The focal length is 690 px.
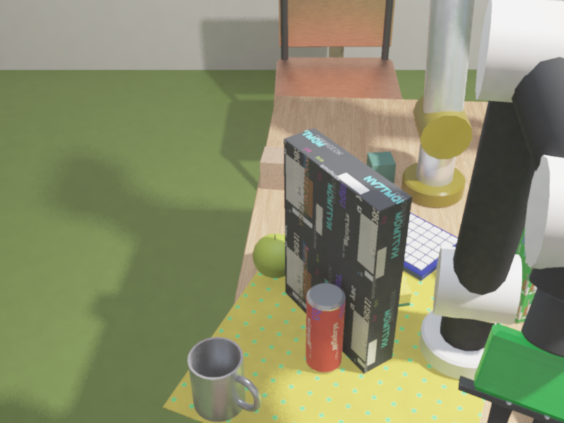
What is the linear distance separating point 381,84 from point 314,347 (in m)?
1.630

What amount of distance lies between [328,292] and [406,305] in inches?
8.55

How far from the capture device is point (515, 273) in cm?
90.5

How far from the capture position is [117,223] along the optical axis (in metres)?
2.551

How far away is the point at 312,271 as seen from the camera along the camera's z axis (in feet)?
3.342

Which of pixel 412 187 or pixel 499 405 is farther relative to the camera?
pixel 412 187

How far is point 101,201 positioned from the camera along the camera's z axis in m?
2.664

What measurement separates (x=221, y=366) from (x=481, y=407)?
0.365m

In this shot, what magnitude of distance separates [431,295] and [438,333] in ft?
0.404

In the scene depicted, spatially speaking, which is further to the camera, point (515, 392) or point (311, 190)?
point (311, 190)

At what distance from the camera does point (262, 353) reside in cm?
102.6

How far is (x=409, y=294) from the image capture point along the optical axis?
1087 mm

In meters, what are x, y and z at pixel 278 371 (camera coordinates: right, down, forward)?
(-0.005, 0.233, 0.998)

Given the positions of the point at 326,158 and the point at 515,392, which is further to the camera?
the point at 326,158

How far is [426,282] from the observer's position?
114.7 centimetres

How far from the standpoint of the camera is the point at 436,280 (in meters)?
0.966

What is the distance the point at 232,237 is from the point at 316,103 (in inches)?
36.51

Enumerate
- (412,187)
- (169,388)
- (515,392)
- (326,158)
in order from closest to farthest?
(515,392), (326,158), (412,187), (169,388)

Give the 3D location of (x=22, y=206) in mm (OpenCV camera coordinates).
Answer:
(-1003, -20, 2648)

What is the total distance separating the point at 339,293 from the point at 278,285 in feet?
0.742

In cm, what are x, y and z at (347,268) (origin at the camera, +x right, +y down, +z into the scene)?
(8.8, 7.8, 92.9)

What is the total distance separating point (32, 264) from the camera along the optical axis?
7.787 ft

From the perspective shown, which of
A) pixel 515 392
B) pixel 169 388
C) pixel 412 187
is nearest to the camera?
pixel 515 392
